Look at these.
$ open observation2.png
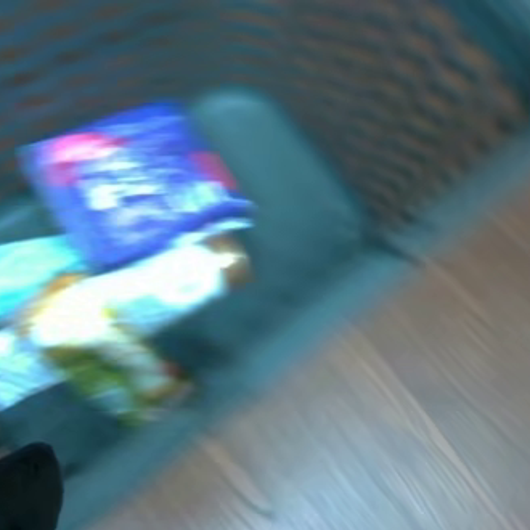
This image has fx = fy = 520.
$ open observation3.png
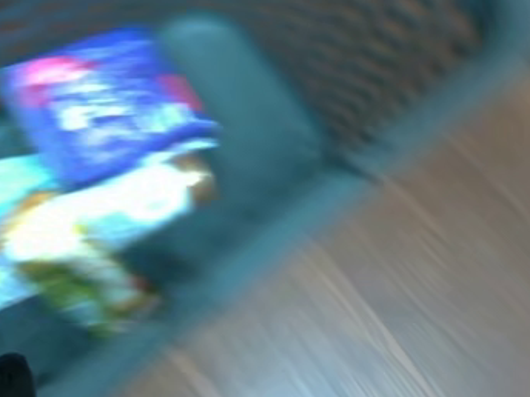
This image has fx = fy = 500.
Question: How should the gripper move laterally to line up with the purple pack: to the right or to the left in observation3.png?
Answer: Left

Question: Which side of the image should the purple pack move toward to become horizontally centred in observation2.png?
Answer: Right

